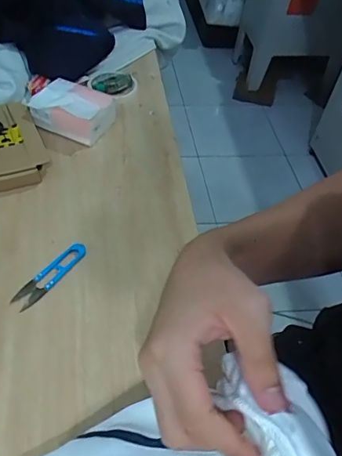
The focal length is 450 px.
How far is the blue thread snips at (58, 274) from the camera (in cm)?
57.9
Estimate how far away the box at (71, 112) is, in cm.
76.5
